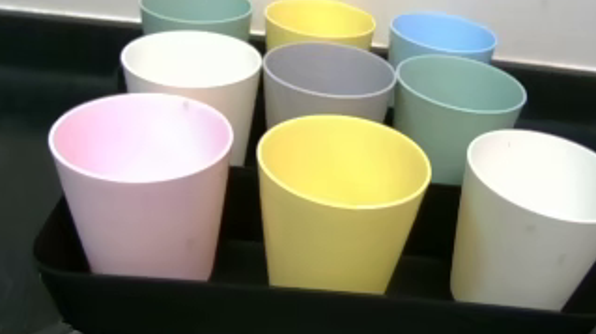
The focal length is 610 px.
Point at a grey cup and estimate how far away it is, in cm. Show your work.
Position in the image: (326, 77)
Opposite edges: (264, 85), (394, 80)
Size in pixels = sqrt((394 - 264)**2 + (85 - 80)**2) = 130 px
Physical size ~ 7.9 cm
Depth = focal length * physical size / size in pixels = 610 * 7.9 / 130 = 37.1 cm
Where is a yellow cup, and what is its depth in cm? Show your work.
Position in the image: (346, 168)
Opposite edges: (344, 116), (344, 290)
Size in pixels = 290 - 116 = 174 px
Physical size ~ 8.5 cm
Depth = focal length * physical size / size in pixels = 610 * 8.5 / 174 = 29.8 cm
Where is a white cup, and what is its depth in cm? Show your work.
Position in the image: (546, 193)
Opposite edges: (533, 306), (554, 137)
Size in pixels = sqrt((554 - 533)**2 + (306 - 137)**2) = 170 px
Physical size ~ 8.8 cm
Depth = focal length * physical size / size in pixels = 610 * 8.8 / 170 = 31.6 cm
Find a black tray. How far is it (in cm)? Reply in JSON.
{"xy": [408, 323], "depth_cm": 27.8}
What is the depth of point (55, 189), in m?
0.372
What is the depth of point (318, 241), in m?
0.254
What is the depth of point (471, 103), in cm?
39.9
